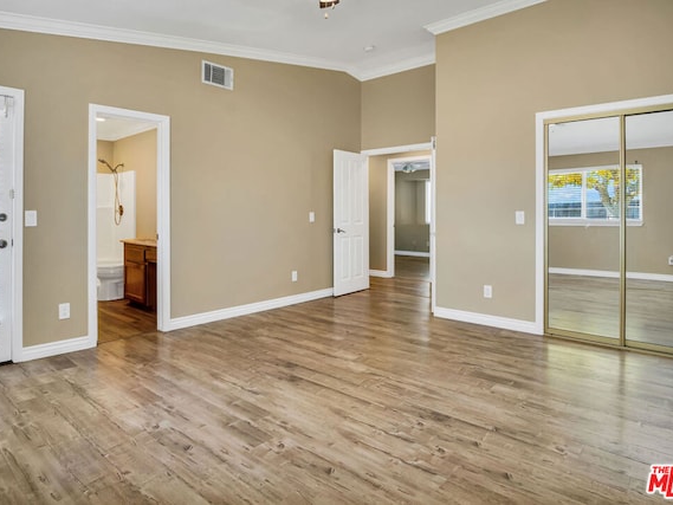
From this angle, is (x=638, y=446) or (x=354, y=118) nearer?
(x=638, y=446)

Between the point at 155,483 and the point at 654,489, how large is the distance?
7.24 ft

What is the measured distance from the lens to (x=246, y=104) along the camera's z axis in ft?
16.6

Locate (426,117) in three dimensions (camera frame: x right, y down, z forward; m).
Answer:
(1.26, -1.90, 6.01)

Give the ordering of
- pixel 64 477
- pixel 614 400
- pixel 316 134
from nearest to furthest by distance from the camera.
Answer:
pixel 64 477 → pixel 614 400 → pixel 316 134

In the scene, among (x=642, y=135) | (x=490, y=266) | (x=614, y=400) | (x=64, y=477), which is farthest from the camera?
(x=490, y=266)

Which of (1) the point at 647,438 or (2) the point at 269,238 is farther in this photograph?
(2) the point at 269,238

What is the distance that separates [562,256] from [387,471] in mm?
3174

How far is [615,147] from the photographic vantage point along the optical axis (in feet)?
13.0

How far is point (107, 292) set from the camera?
5983 millimetres

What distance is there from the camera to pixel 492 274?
15.2 feet

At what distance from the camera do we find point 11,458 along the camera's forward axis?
2087mm

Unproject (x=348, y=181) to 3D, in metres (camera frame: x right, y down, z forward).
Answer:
(0.17, -1.07, 6.39)

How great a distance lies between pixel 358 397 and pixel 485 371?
1.12 meters

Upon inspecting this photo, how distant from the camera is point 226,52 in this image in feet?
15.6

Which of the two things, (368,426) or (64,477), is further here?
(368,426)

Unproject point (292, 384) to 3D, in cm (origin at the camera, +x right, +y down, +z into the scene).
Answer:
(-32, 95, 304)

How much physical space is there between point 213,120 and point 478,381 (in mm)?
3766

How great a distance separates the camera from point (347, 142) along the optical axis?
648 cm

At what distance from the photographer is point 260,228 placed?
5.28 metres

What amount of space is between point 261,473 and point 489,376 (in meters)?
1.94

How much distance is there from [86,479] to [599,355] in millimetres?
3859

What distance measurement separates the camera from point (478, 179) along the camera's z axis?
4.68 meters
